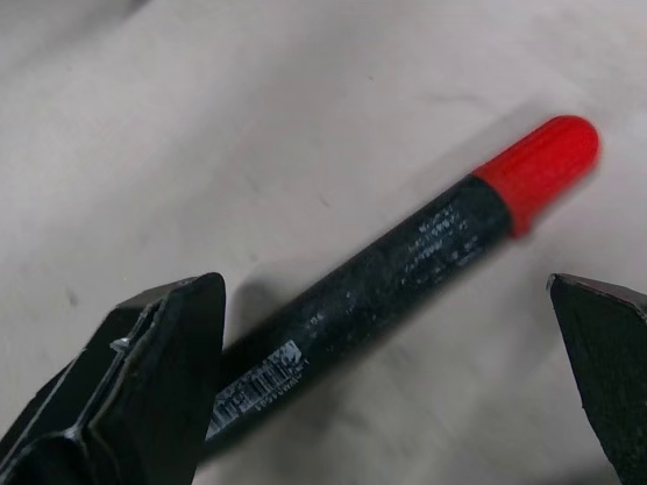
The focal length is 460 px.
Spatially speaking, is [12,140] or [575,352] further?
[12,140]

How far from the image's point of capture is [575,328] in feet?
0.279

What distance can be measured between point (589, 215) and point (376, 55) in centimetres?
7.0

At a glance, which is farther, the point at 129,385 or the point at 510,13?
the point at 510,13

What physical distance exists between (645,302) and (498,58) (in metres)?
0.078

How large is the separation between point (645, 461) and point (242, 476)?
72 mm

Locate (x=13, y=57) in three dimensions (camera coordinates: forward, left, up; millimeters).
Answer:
(145, 98, 58)

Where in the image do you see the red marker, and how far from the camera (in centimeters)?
(409,263), 9.7 centimeters

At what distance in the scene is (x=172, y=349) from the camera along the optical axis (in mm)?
71

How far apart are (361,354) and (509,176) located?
0.170 ft

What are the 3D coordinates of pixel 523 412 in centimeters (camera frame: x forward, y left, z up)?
(9.3, -4.1, -3.5)

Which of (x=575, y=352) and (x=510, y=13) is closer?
(x=575, y=352)

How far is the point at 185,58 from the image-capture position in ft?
0.449

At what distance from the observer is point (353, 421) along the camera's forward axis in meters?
0.096

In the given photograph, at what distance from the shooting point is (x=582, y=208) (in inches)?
4.17

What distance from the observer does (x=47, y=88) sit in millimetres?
139

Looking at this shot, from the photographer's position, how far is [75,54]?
0.468 feet

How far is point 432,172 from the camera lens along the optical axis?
115mm
